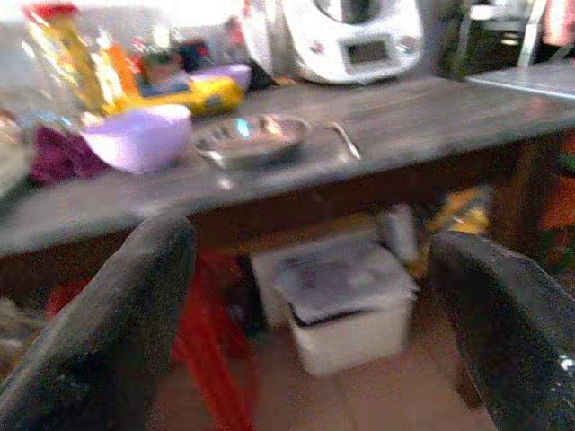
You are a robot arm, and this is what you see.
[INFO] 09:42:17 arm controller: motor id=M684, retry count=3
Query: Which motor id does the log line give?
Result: M684
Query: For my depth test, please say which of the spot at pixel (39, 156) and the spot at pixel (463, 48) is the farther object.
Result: That's the spot at pixel (463, 48).
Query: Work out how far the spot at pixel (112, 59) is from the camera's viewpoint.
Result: Approximately 73.1 cm.
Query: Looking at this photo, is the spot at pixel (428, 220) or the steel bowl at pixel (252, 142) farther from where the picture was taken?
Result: The spot at pixel (428, 220) is further away.
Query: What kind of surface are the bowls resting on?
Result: They are resting on a grey tabletop or counter with a dark edge.
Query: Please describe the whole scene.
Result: A slightly blurry view shows a cluttered grey tabletop with a pale purple bowl, a shallow metal dish, bottles and a white appliance. Underneath are a white bin or box and something red with legs, standing on a tiled floor. Two dark gripper fingers reach in from the lower left and right.
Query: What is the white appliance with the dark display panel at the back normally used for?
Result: Mixing, blending or cooking food.
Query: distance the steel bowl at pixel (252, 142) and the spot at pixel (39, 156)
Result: Somewhere around 30.4 cm.
